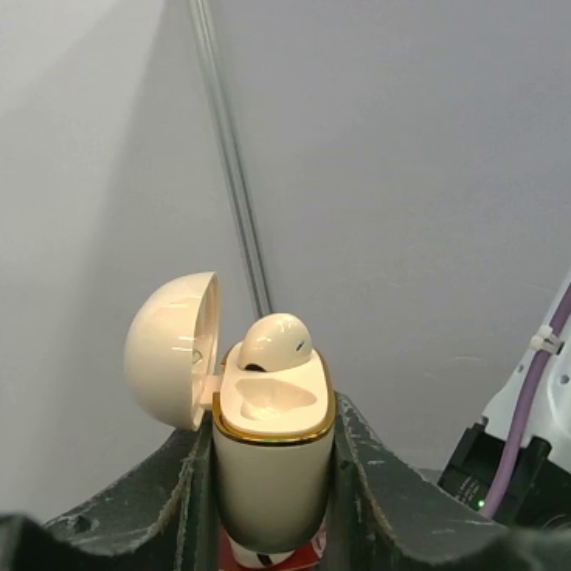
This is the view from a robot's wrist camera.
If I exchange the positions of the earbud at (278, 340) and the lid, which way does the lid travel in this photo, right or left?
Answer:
right
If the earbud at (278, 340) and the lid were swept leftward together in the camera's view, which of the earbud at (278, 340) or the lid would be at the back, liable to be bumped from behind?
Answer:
the earbud
